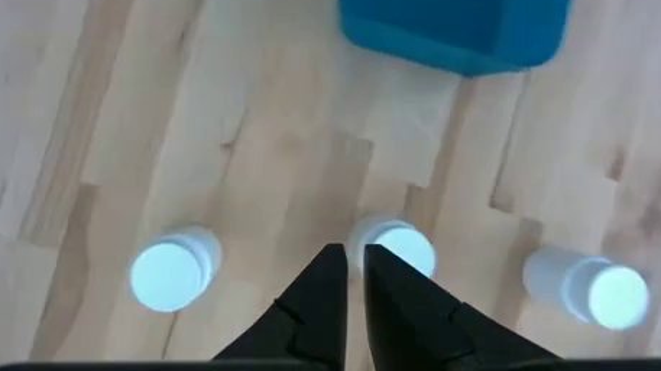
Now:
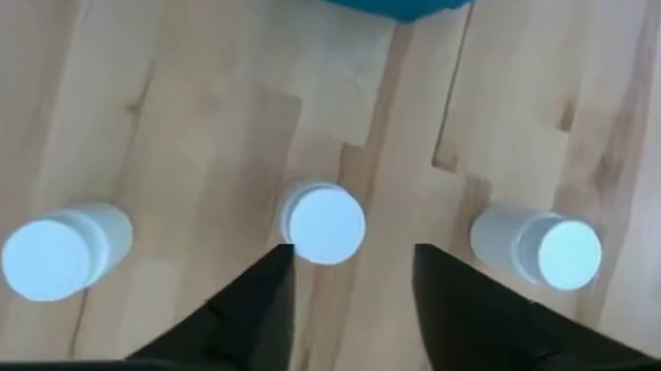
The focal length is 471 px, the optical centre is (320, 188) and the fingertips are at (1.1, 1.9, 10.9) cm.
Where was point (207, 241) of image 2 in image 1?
[286, 265]
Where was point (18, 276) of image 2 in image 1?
[143, 290]
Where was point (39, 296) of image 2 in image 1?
[162, 308]
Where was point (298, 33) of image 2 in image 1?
[373, 86]
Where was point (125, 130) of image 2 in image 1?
[220, 165]
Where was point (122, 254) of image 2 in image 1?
[214, 273]
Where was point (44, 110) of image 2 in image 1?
[154, 144]
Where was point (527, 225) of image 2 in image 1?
[576, 267]
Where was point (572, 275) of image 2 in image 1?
[619, 315]
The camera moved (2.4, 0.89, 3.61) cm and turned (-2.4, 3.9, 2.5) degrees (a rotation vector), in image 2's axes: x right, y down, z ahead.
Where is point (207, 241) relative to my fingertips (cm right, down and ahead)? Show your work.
Match in image 1: (286, 265)
Lens distortion: small
Corrected for the turn = (286, 265) rotated by (2.4, -3.9, -2.5) degrees = (257, 247)
Shift in x = 257 - 207 = 50 px
Pixels from centre = 257 - 320 = -63 px
Depth = (focal length × move right - pixels from centre × move ahead) / shift = (471 × 2.4 - (-63) × 3.61) / 50 = (1130.4 - (-227.43)) / 50 = 1357.83 / 50 = 27.2 cm
Right of the camera = (x - centre x) × depth / focal length = (207 - 320) × 27.2 / 471 = -6.5 cm
Down from the camera = (y - centre y) × depth / focal length = (241 - 188) × 27.2 / 471 = 3.1 cm
From the fingertips = (right, down, depth) - fingertips = (-6.5, 3.1, 27.2) - (1.1, 1.9, 10.9) = (-7.6, 1.2, 16.3) cm
Between the fingers? no
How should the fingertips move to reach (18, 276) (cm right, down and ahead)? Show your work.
Match in image 1: (143, 290)
Lens distortion: small
Corrected for the turn = (143, 290) rotated by (2.4, -3.9, -2.5) degrees = (111, 281)
Shift in x = 111 - 18 = 93 px
Pixels from centre = 111 - 320 = -209 px
Depth = (focal length × move right - pixels from centre × move ahead) / shift = (471 × 2.4 - (-209) × 3.61) / 93 = (1130.4 - (-754.49)) / 93 = 1884.89 / 93 = 20.3 cm
Right of the camera ≈ -13.2 cm
Down from the camera ≈ 3.9 cm
From the fingertips = (right, down, depth) - fingertips = (-13.2, 3.9, 20.3) - (1.1, 1.9, 10.9) = (-14.3, 2.0, 9.4) cm
Between the fingers? no
